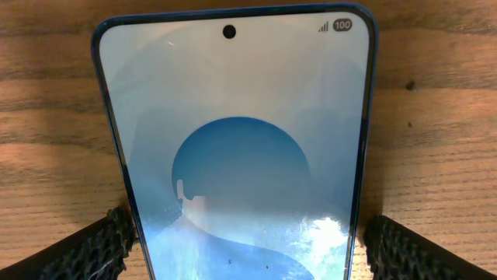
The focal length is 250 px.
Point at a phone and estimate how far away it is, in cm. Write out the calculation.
Pixel: (235, 85)
Edges: (115, 143), (366, 141)
Size in the image = √((366 - 115)² + (143 - 141)²) = 251 px
Actual size ≈ 8.3 cm
Distance = focal length × actual size / size in the image = 250 × 8.3 / 251 = 8.3 cm
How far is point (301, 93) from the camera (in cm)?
7.6
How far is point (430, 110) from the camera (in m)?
0.080
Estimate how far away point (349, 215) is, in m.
0.092
